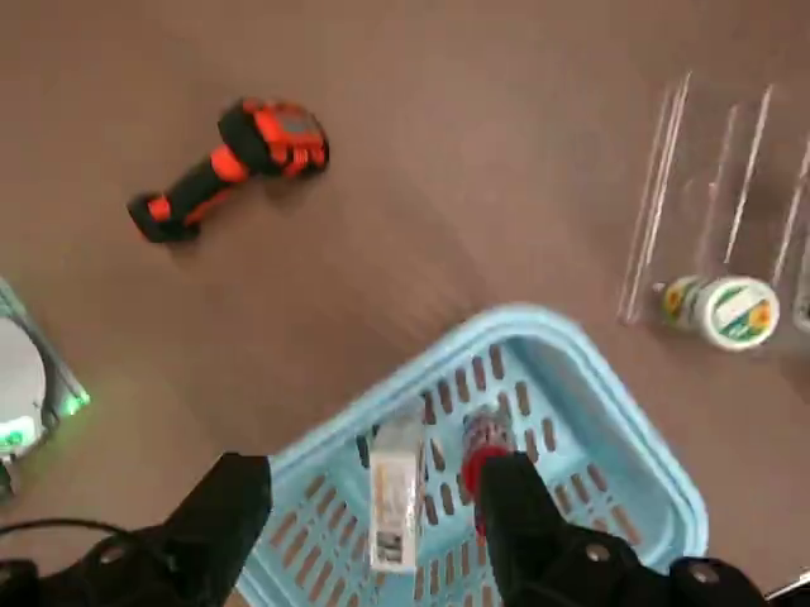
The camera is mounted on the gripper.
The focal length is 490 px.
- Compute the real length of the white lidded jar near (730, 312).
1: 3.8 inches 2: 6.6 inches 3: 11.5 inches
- 1
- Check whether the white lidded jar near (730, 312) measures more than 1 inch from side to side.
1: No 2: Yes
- 2
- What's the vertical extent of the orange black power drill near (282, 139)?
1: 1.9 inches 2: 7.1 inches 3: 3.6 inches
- 3
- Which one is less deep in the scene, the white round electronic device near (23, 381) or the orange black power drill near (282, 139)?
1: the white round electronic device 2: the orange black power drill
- 2
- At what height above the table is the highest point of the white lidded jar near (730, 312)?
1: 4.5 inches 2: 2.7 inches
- 1
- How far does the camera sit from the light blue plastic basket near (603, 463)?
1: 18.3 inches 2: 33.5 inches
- 1
